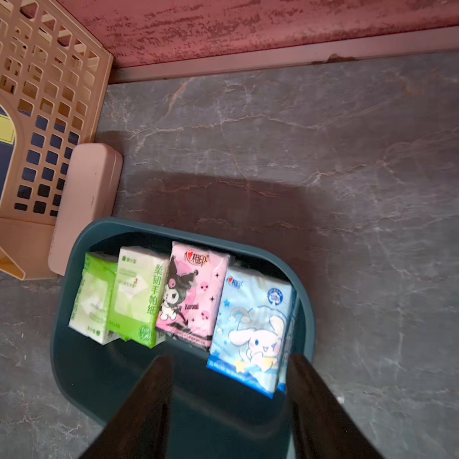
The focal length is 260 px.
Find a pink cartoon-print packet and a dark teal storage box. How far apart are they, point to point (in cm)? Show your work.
Pink cartoon-print packet: at (196, 271), depth ~ 21.2 cm
Dark teal storage box: at (227, 421), depth ~ 23.7 cm
Offset in the image plane ~ 13.6 cm
Depth offset = 23.7 - 21.2 = 2.5 cm
Straight-line distance = sqrt(offset in the image plane**2 + depth offset**2) = sqrt(13.6**2 + 2.5**2) = 13.8 cm
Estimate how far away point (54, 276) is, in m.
0.357
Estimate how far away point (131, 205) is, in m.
0.329
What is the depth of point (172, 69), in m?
0.352
